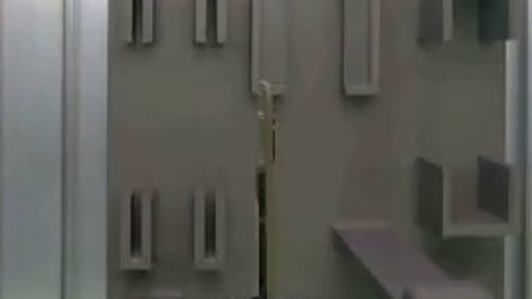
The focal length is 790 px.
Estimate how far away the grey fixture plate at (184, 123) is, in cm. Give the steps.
Physical span ≈ 19.7 cm
Edges: (110, 161), (503, 164)
Span in the image = √((503 - 110)² + (164 - 161)²) = 393 px
Depth = focal length × physical span / span in the image = 790 × 19.7 / 393 = 39.6 cm
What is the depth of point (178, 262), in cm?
40.2
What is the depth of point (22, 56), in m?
0.408
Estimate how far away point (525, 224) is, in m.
0.418
